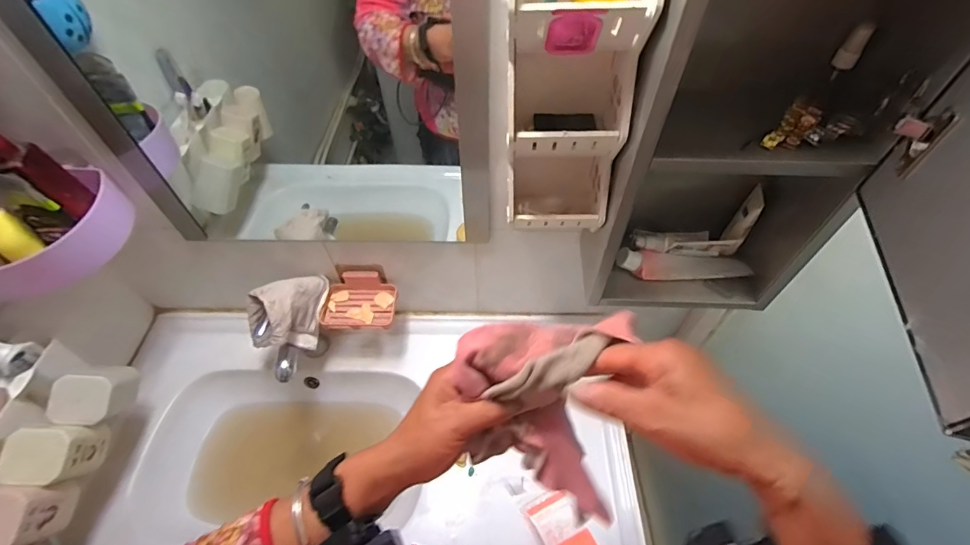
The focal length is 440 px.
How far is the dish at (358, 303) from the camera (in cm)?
77.6
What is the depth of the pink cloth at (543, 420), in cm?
34.8
